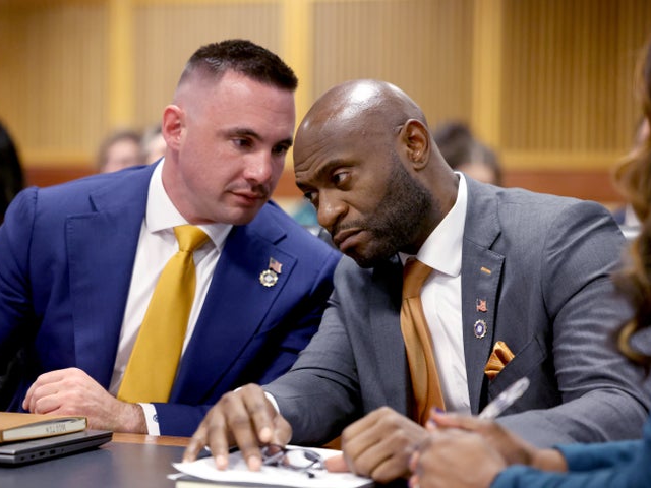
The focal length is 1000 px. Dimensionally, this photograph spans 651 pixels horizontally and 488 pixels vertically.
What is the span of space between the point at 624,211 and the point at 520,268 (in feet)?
9.08

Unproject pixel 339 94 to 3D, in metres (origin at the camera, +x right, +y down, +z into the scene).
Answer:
(0.03, -0.33, 2.17)

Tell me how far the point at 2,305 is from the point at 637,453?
1782mm

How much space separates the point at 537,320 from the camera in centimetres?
199

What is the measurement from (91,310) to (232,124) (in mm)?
589

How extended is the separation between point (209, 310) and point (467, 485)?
4.27 ft

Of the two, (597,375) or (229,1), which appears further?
(229,1)

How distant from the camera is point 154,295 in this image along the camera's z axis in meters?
2.49

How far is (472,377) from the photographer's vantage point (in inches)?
80.5

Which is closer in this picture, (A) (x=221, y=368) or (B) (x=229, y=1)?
(A) (x=221, y=368)

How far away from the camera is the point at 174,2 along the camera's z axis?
704cm

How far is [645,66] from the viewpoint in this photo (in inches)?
51.7

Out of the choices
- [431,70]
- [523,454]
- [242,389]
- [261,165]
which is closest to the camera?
[523,454]

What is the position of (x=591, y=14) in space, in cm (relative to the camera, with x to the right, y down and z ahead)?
(170, -146, 637)

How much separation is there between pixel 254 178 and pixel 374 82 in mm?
447

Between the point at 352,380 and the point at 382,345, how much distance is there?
0.12 m

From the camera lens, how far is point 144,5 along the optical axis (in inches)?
279

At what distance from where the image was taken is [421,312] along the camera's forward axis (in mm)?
2136

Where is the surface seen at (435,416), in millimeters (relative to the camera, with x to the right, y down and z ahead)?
(156, 244, 1412)

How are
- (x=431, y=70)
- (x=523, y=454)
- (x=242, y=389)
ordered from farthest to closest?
(x=431, y=70)
(x=242, y=389)
(x=523, y=454)

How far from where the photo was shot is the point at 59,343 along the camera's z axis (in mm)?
2519

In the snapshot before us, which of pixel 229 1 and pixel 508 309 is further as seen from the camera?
pixel 229 1

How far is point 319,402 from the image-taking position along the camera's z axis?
81.1 inches
